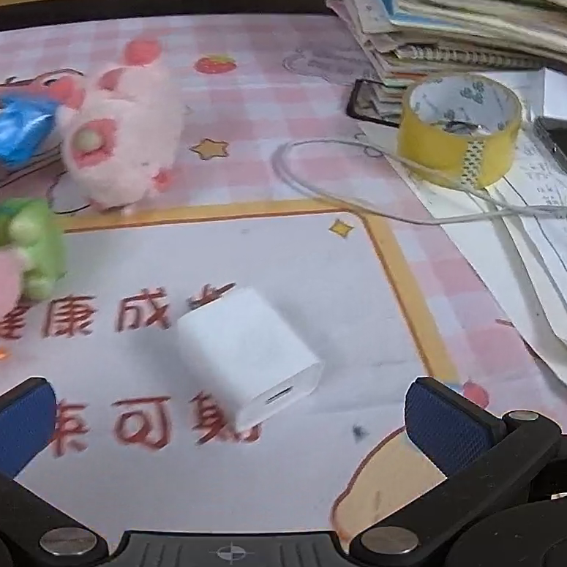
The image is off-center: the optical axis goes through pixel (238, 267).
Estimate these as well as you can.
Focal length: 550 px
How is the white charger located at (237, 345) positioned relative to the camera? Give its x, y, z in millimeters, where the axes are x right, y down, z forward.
(4, 38, 222)

